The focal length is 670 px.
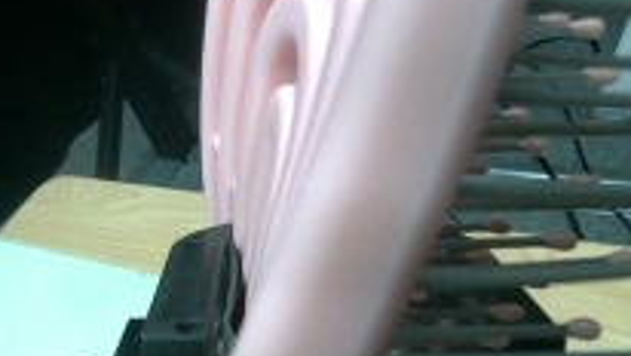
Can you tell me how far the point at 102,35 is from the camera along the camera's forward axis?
56.38 inches

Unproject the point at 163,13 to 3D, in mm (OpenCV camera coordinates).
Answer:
(-343, -365, 1512)

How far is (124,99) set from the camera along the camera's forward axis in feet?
5.063

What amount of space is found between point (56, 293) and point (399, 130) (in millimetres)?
454

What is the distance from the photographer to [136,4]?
1.477 metres

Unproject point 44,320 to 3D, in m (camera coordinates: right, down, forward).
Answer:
(-0.185, 0.097, 0.432)

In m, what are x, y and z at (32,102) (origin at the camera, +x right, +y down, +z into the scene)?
(-0.575, -0.153, 1.322)

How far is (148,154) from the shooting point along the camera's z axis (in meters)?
1.656

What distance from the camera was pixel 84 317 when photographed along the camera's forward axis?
426 mm

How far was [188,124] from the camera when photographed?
1606 millimetres

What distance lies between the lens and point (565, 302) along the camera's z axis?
0.361m

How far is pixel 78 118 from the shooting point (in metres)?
1.455

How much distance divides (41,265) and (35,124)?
95.2 centimetres

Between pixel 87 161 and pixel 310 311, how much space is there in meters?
1.535

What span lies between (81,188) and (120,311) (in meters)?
0.193

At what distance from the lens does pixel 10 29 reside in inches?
49.51

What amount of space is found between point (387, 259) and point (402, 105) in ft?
0.035

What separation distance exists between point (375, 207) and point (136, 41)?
1.508m
